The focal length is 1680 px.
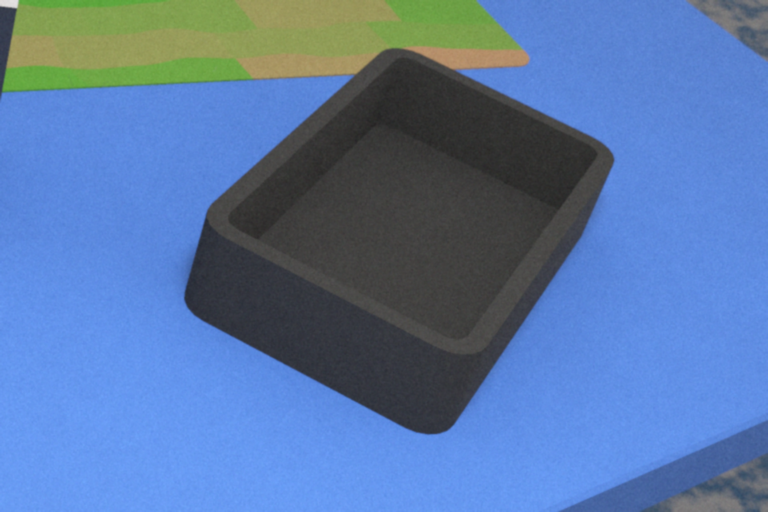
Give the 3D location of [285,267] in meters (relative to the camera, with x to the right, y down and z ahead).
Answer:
(-0.034, 0.004, 0.584)

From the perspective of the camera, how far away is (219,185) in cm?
68.1

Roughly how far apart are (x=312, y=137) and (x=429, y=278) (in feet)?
0.238

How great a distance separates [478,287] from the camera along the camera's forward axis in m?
0.670

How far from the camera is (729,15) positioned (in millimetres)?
2837

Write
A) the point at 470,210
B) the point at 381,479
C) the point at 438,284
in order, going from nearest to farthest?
the point at 381,479 < the point at 438,284 < the point at 470,210

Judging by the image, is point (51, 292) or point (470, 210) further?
point (470, 210)

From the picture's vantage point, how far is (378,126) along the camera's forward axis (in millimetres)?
746

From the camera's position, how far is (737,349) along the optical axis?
69.3 cm

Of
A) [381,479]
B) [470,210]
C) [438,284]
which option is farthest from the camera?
[470,210]

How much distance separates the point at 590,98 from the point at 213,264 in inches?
11.64

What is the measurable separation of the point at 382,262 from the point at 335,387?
0.081 m

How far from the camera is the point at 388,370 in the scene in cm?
58.6

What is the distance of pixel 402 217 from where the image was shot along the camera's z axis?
0.694 metres

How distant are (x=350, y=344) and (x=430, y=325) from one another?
0.202 feet

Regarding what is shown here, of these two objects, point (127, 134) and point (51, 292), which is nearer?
point (51, 292)

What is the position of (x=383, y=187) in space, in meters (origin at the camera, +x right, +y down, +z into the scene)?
(0.000, -0.029, 0.708)

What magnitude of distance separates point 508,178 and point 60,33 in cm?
20.6

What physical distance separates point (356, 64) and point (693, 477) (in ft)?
0.851

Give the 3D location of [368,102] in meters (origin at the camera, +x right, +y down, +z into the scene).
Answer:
(-0.007, -0.066, 0.714)

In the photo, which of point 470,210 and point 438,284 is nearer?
point 438,284

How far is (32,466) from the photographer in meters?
0.530

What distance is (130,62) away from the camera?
2.406 ft
